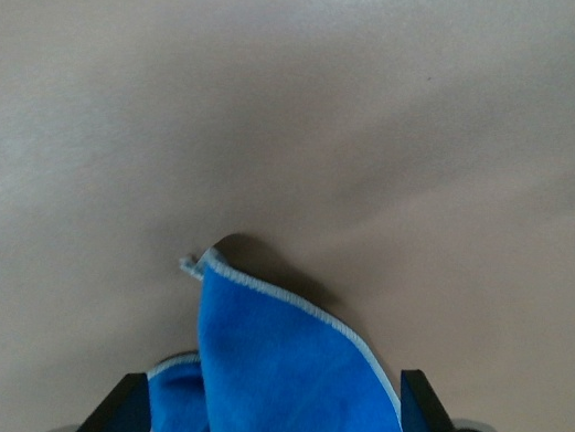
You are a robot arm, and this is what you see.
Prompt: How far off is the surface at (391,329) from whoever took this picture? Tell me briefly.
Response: The surface at (391,329) is at a depth of 25.9 cm.

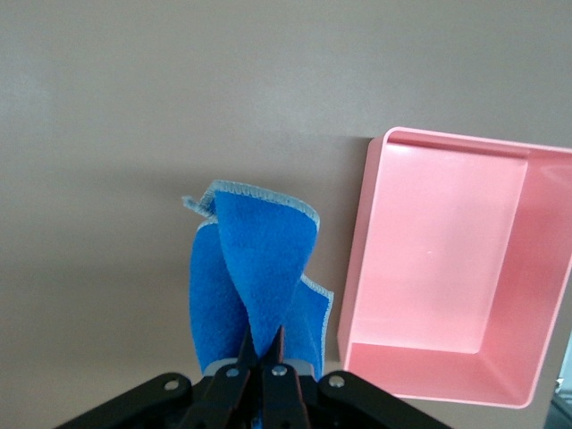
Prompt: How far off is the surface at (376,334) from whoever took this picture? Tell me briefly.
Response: The surface at (376,334) is at a depth of 52.3 cm.

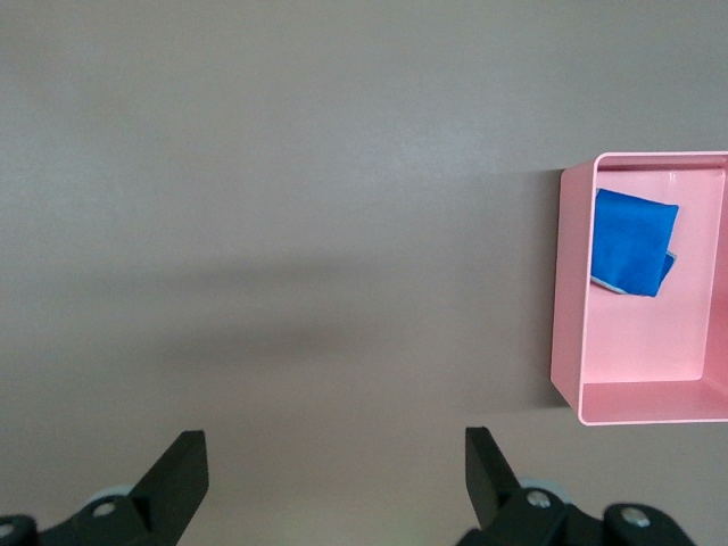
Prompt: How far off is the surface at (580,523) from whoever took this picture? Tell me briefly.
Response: The surface at (580,523) is at a depth of 10.2 cm.

